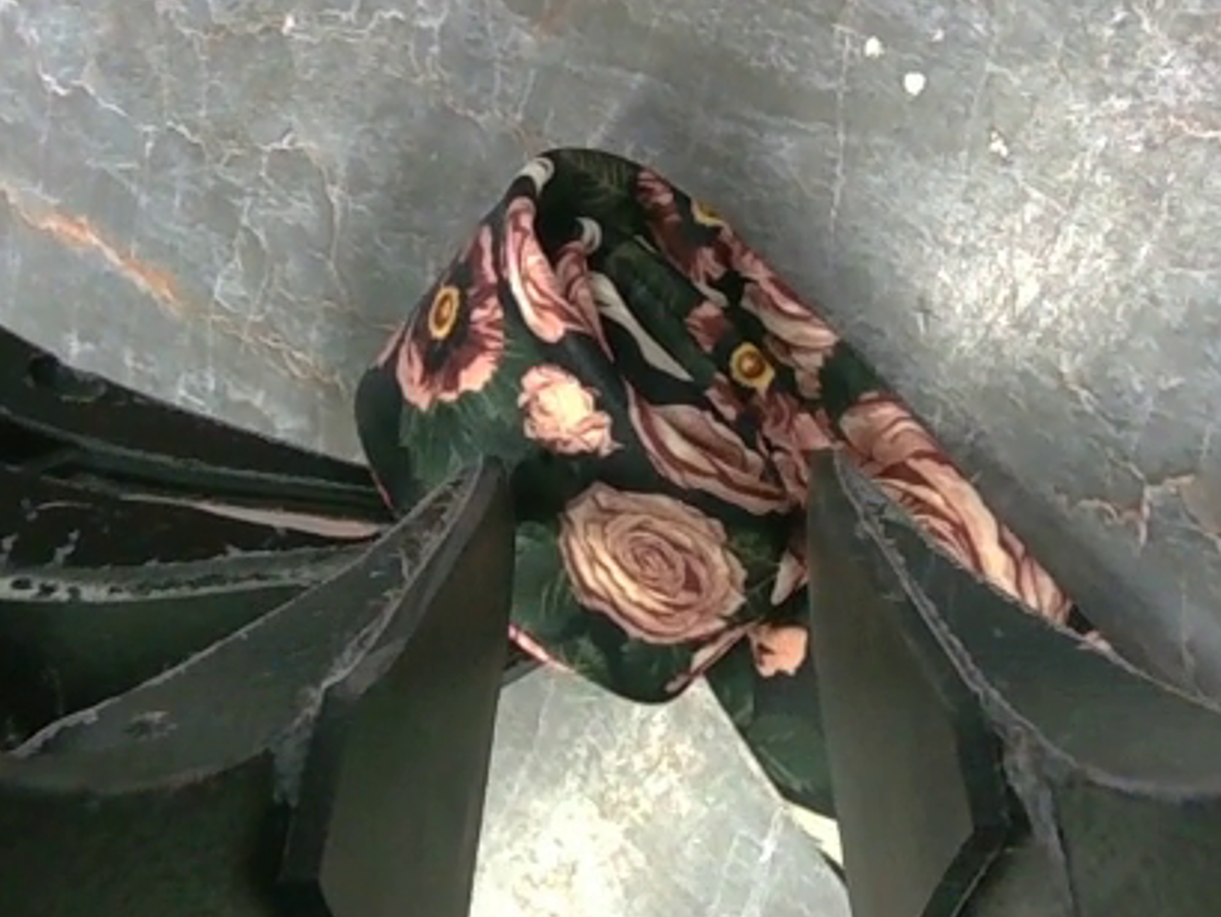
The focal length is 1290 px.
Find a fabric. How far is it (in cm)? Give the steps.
Position in the image: (609, 355)
Endpoints: (552, 662), (860, 354)
Size in pixels = √((860 − 552)² + (662 − 354)²) = 436 px
True size ≈ 5.3 cm
Distance from the camera = focal length × true size ÷ size in pixels = 1290 × 5.3 ÷ 436 = 15.7 cm
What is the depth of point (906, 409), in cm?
16.1
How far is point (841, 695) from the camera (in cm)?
11.4
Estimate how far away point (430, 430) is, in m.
0.153
